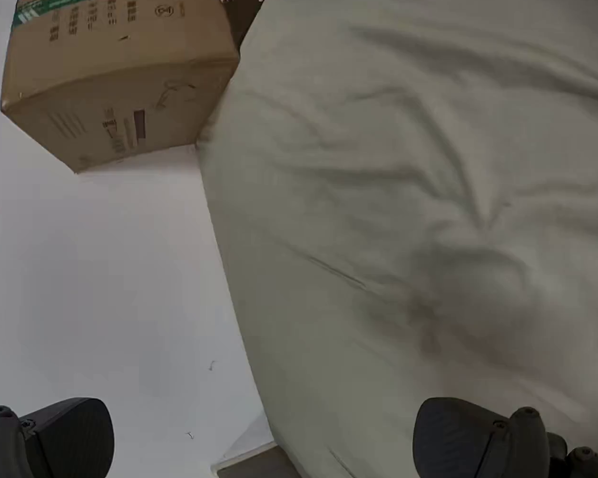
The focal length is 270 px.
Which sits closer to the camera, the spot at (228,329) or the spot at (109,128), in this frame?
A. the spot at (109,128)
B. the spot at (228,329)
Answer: A
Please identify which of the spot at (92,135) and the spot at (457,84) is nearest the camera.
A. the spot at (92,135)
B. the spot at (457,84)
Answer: B
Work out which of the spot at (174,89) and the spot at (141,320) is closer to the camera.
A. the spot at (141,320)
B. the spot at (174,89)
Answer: B
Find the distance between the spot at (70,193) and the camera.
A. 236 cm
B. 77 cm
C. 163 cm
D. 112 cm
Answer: B
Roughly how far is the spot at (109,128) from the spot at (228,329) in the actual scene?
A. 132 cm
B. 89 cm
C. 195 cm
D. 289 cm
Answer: B
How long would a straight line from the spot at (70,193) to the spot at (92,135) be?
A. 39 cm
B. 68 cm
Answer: A
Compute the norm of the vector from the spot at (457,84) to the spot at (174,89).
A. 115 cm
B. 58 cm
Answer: B
